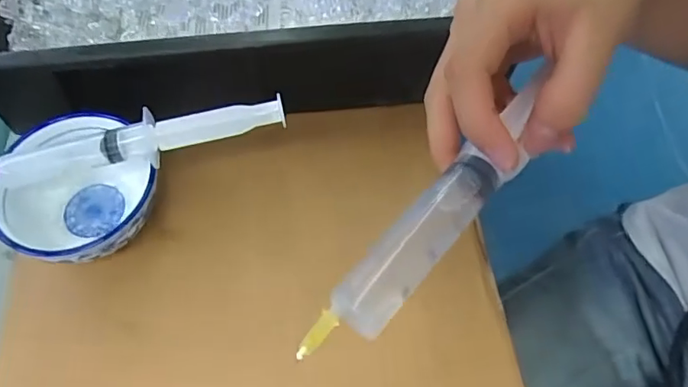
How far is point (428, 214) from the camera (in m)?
0.21
